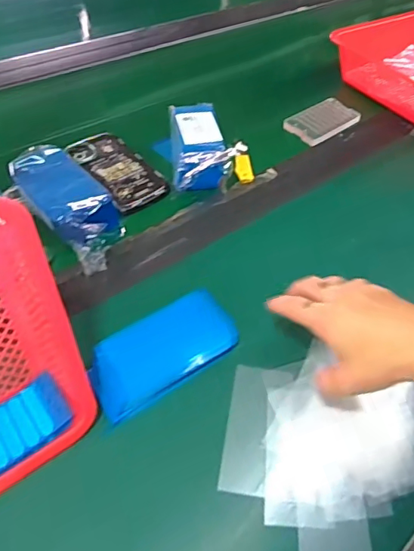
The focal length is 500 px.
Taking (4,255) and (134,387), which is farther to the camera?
(134,387)

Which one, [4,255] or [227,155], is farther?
[227,155]

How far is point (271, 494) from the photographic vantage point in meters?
0.445

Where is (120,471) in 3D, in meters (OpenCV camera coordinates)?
(-0.086, 0.195, 0.609)

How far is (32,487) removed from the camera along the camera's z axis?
1.895 ft

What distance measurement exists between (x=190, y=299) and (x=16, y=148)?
47.16 inches

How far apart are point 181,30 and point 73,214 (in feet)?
1.955

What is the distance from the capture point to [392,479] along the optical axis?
1.473 feet

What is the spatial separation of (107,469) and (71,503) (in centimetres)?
4.2

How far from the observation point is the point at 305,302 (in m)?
0.444

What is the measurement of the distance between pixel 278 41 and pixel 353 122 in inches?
55.73

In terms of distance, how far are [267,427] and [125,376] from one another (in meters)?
0.133

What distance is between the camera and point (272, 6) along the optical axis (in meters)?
1.010

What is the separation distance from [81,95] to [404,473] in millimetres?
1511

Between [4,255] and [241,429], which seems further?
[241,429]

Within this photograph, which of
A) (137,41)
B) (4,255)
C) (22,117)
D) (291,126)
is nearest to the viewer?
(4,255)

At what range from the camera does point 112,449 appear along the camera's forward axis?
612 mm

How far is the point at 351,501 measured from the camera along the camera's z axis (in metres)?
0.442

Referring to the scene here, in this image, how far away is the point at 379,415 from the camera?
487 mm

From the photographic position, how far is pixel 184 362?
0.496 metres

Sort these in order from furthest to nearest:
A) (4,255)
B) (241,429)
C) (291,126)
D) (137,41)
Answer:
(137,41) > (291,126) > (241,429) > (4,255)

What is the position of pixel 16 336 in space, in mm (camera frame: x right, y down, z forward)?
(-155, 43, 460)

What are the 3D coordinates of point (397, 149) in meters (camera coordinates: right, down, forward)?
(0.280, -0.182, 0.680)
